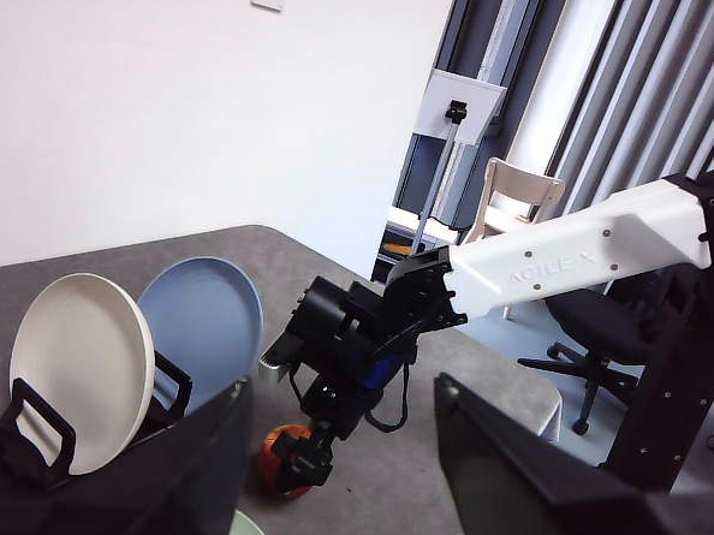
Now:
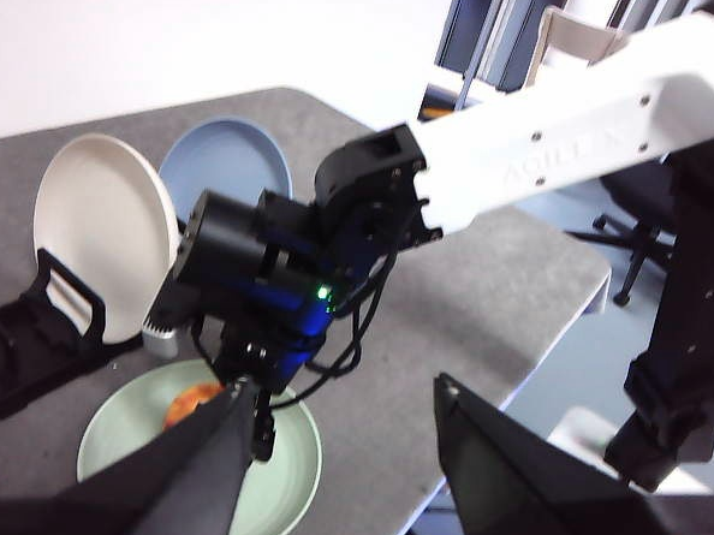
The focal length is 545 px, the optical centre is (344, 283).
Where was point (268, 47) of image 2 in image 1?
[242, 192]
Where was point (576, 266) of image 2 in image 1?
[529, 394]
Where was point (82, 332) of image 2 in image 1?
[49, 463]
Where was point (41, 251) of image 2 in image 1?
[17, 381]
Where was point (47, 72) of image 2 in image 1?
[35, 212]
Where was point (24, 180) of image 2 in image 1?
[2, 311]
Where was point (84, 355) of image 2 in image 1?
[50, 485]
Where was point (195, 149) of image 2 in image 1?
[173, 285]
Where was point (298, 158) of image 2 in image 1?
[268, 289]
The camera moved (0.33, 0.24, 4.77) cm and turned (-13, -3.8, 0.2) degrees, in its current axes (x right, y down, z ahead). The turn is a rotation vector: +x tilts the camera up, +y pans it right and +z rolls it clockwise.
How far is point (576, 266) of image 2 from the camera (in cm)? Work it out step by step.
Match in image 1: (529, 394)
Lens distortion: small
Without the rotation = (529, 394) rotated by (13, 3.8, -0.2) degrees = (566, 269)
Shift in x = 566 - 576 = -10 px
Pixels from centre = 566 - 344 = 222 px
Depth = (focal length * move right - pixels from centre * move ahead) / shift = (545 * 0.33 - 222 * 4.77) / (-10) = (179.85 - 1058.94) / (-10) = -879.09 / (-10) = 87.9 cm
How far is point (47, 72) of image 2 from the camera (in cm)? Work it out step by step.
Match in image 1: (35, 212)
Lens distortion: small
Without the rotation = (35, 212) rotated by (13, 3.8, -0.2) degrees = (65, 86)
Shift in x = 65 - 47 = 18 px
Pixels from centre = 65 - 344 = -279 px
Depth = (focal length * move right - pixels from centre * move ahead) / shift = (545 * 0.33 - (-279) * 4.77) / 18 = (179.85 - (-1330.83)) / 18 = 1510.68 / 18 = 83.9 cm
